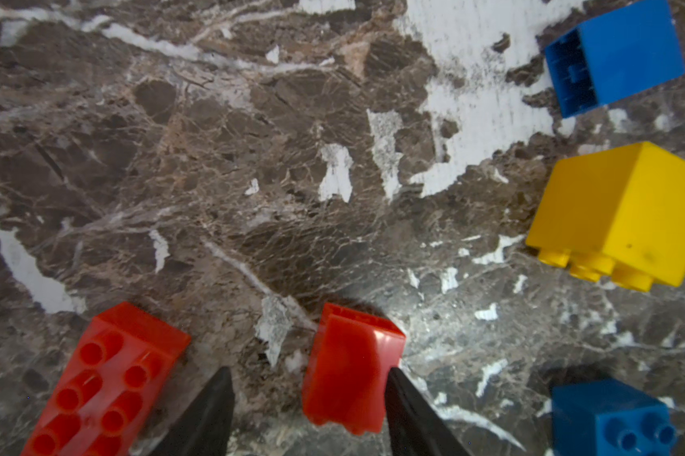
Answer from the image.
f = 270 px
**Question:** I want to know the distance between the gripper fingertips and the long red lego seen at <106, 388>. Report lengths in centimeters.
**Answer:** Something like 7.0 cm.

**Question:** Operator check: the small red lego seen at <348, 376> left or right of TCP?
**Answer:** Right, I think.

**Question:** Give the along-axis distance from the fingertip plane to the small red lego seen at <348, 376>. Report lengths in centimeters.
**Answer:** Something like 0.9 cm.

